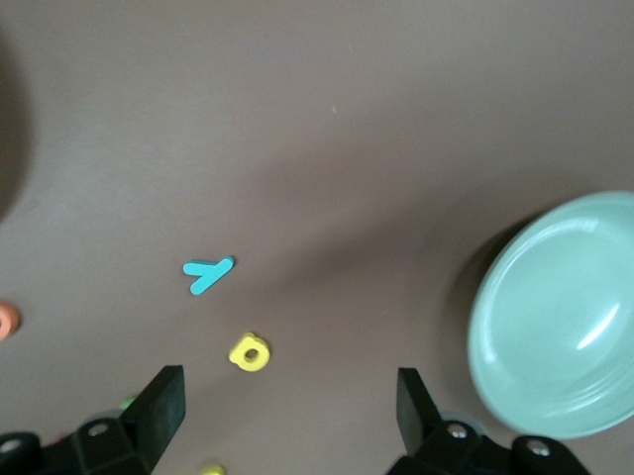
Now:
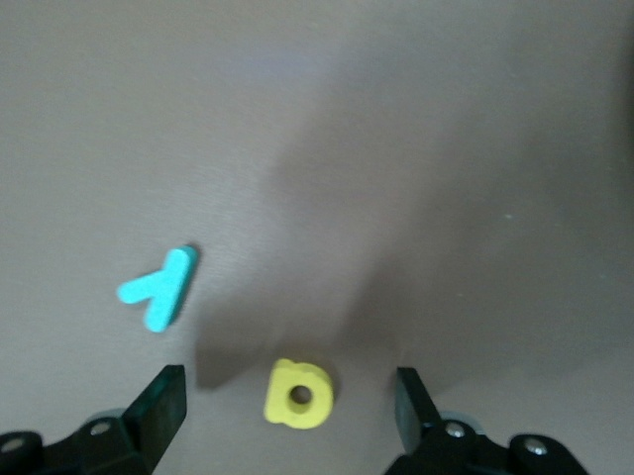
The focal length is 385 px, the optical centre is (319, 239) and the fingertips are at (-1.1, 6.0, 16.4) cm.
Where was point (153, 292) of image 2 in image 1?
[203, 273]
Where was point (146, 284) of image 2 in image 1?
[201, 268]
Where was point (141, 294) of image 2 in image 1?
[196, 272]
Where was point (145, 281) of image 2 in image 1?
[202, 266]
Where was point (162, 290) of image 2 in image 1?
[209, 274]
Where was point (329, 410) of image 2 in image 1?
[266, 363]
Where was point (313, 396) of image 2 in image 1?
[258, 355]
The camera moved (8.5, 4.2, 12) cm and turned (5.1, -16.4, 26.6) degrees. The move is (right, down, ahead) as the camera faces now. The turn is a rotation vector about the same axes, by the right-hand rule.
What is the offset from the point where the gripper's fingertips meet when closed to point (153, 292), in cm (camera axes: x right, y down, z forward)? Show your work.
In image 1: (203, 273)
Lens distortion: small
Corrected for the turn = (203, 273) rotated by (-5.1, 16.4, -26.6) degrees = (346, 328)
Shift in x = 346 − 153 = 193 px
Pixels from centre = 346 − 319 = 27 px
Depth = (focal length × move right − pixels from centre × move ahead) ÷ shift = (385 × 8.5 − 27 × 12) ÷ 193 = (3272.5 − 324) ÷ 193 = 2948.5 ÷ 193 = 15.3 cm
Right of the camera = (x − centre x) × depth ÷ focal length = (153 − 319) × 15.3 ÷ 385 = -6.6 cm
Down from the camera = (y − centre y) × depth ÷ focal length = (292 − 239) × 15.3 ÷ 385 = 2.1 cm
From the fingertips = (right, down, depth) − fingertips = (-6.6, 2.1, 15.3) − (-1.1, 6.0, 16.4) = (-5.5, -3.9, -1.1) cm
Would the fingertips close on that exact spot? no
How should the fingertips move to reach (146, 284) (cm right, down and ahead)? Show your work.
In image 1: (201, 268)
Lens distortion: small
Corrected for the turn = (201, 268) rotated by (-5.1, 16.4, -26.6) degrees = (342, 324)
Shift in x = 342 − 146 = 196 px
Pixels from centre = 342 − 319 = 23 px
Depth = (focal length × move right − pixels from centre × move ahead) ÷ shift = (385 × 8.5 − 23 × 12) ÷ 196 = (3272.5 − 276) ÷ 196 = 2996.5 ÷ 196 = 15.3 cm
Right of the camera = (x − centre x) × depth ÷ focal length = (146 − 319) × 15.3 ÷ 385 = -6.9 cm
Down from the camera = (y − centre y) × depth ÷ focal length = (284 − 239) × 15.3 ÷ 385 = 1.8 cm
From the fingertips = (right, down, depth) − fingertips = (-6.9, 1.8, 15.3) − (-1.1, 6.0, 16.4) = (-5.8, -4.2, -1.1) cm
Would the fingertips close on that exact spot? no
